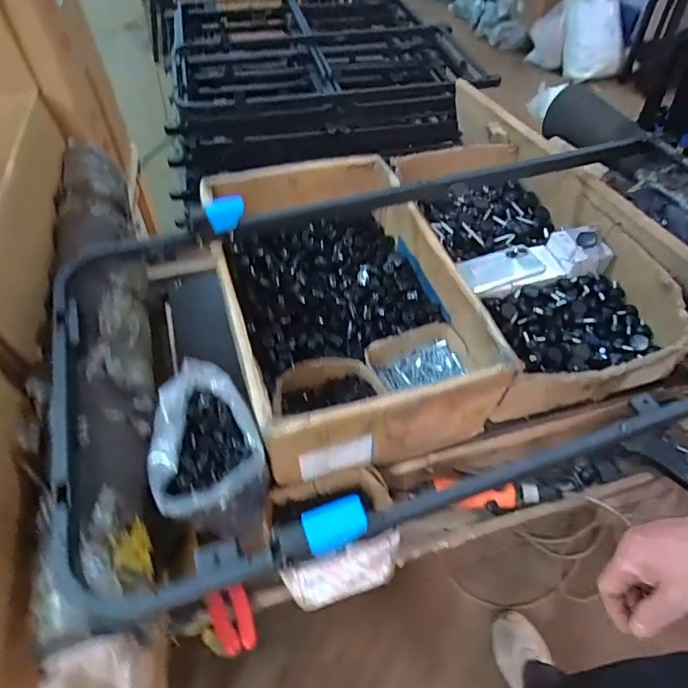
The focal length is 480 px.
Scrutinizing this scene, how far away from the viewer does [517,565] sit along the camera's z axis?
126.4 cm

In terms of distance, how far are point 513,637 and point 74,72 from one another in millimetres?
1554

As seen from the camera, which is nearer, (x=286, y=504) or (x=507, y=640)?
(x=286, y=504)

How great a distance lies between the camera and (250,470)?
0.56m

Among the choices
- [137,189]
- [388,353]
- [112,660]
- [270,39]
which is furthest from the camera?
[270,39]

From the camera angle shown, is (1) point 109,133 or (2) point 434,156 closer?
(2) point 434,156

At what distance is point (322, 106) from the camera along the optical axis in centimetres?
164.4

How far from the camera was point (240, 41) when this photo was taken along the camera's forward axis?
2.39 metres

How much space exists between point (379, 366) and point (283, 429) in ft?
0.84

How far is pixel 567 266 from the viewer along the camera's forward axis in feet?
2.86

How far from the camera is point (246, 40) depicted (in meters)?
2.35

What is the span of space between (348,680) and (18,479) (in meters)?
0.90

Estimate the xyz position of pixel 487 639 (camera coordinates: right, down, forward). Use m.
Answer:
(0.351, 0.724, 1.179)

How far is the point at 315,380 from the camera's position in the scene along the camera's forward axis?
2.465ft

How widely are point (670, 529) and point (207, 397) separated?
20.50 inches

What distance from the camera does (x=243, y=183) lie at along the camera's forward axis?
0.91 metres

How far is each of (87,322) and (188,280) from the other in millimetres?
359

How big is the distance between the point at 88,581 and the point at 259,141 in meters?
1.54

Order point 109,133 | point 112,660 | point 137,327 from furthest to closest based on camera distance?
point 109,133, point 137,327, point 112,660

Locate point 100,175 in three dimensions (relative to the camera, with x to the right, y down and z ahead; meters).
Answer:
(-0.440, -0.305, 0.869)

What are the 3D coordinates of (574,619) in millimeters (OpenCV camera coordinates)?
(553, 663, 1156)

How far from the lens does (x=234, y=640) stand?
0.57 meters
